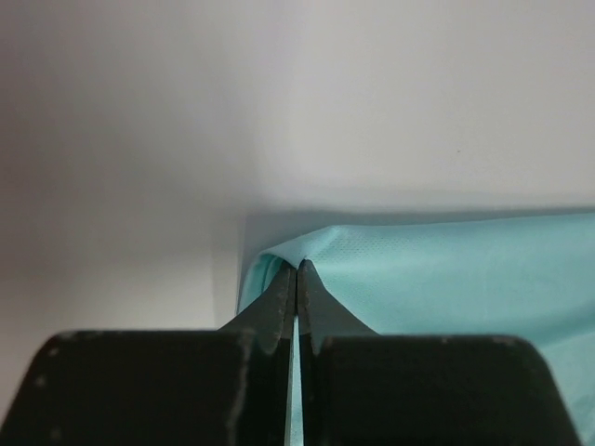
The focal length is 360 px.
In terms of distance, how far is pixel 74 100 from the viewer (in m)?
0.117

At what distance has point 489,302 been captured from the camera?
0.206 metres

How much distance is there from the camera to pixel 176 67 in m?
0.124

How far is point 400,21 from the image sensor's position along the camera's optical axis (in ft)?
0.484

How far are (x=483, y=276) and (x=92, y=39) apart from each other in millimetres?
204

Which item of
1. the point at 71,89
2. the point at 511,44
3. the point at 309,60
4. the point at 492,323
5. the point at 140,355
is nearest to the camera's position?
the point at 140,355

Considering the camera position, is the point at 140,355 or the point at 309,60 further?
the point at 309,60

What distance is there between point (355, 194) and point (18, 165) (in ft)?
0.421

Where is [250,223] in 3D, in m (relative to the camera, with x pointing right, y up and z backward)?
(-0.021, -0.001, -0.155)

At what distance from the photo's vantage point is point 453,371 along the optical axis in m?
0.031

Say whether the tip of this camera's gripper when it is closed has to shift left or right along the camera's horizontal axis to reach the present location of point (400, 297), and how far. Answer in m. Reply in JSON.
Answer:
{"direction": "right", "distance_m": 0.052}

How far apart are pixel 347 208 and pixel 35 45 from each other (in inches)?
5.00

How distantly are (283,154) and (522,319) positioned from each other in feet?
0.605

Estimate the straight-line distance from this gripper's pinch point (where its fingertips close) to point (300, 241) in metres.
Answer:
0.010

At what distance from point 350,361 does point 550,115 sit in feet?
0.739

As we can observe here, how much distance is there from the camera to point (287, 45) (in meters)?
0.135

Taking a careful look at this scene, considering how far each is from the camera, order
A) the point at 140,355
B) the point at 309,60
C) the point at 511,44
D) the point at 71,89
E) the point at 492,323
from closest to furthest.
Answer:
the point at 140,355
the point at 71,89
the point at 309,60
the point at 511,44
the point at 492,323

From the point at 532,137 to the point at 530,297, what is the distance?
0.096 meters

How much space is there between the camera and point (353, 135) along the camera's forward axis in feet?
0.517

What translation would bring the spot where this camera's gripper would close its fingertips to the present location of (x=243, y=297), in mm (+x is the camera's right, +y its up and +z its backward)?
(-23, -17, -11)

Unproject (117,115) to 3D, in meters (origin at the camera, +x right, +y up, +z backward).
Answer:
(-0.062, 0.036, -0.123)

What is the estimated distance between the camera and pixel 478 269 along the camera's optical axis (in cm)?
19.2

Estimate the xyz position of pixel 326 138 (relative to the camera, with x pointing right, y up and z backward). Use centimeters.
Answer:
(1.1, 3.5, -15.4)

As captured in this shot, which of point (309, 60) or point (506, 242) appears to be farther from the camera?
point (506, 242)

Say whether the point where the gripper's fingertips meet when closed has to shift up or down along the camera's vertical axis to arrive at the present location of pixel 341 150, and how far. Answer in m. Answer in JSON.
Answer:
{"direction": "up", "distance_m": 0.048}

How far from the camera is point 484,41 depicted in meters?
0.165

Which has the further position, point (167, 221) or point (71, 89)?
point (167, 221)
